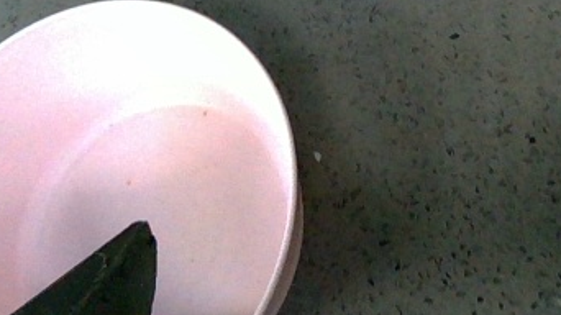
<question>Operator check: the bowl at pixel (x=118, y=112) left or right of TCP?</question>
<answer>Left</answer>
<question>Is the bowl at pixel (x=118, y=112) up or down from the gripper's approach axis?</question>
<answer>Down</answer>
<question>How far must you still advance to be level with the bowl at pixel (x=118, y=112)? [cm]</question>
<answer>11.2 centimeters</answer>
